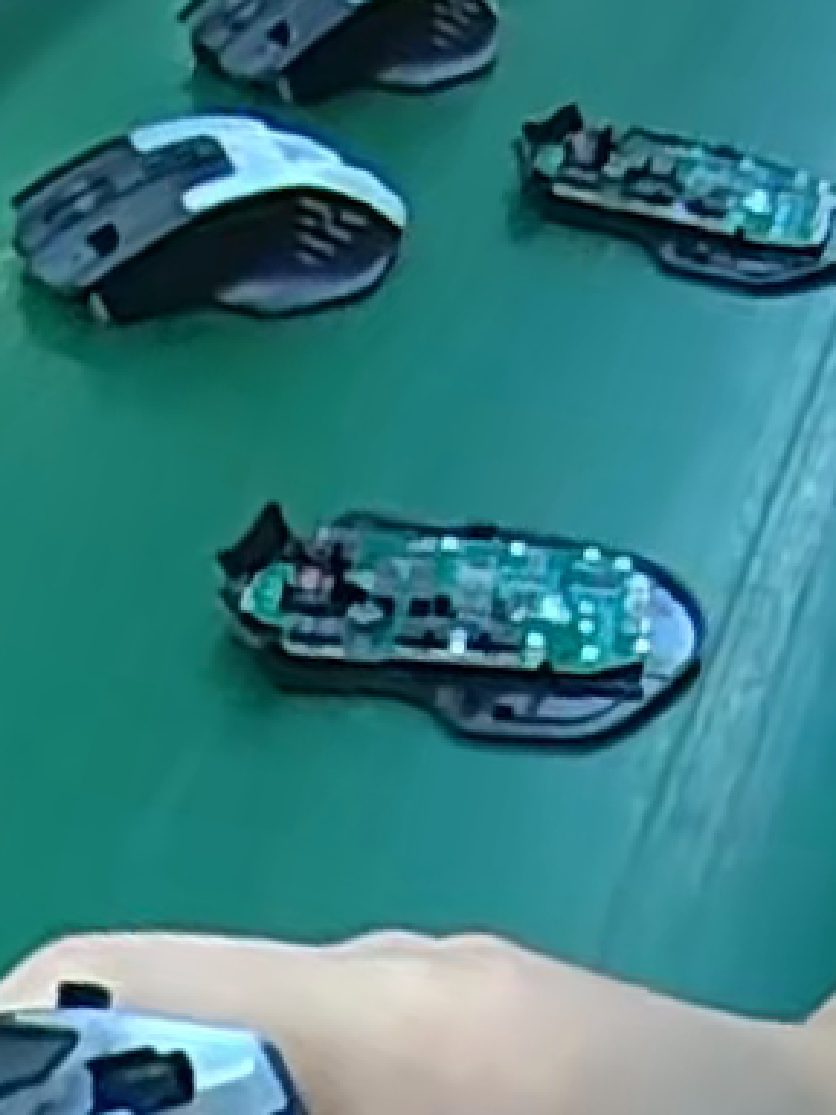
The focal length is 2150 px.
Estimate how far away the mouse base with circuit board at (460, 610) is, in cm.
52.0
